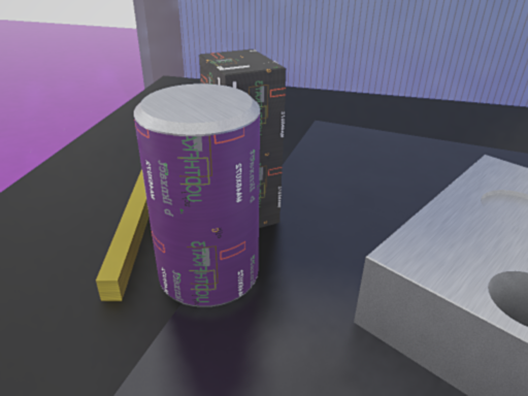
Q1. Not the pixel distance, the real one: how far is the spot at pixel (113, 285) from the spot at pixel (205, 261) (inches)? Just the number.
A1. 2.7

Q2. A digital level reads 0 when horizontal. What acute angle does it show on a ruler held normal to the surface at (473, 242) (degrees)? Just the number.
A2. 90

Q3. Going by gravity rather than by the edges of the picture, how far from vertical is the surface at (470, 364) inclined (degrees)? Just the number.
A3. 0

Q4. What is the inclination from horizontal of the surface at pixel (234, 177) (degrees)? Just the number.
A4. 90

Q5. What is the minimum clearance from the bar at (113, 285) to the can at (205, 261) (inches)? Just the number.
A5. 0.8

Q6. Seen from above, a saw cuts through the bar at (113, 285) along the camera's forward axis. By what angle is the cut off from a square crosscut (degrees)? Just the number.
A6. 88

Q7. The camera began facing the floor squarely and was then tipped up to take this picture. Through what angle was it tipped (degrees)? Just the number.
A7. 57

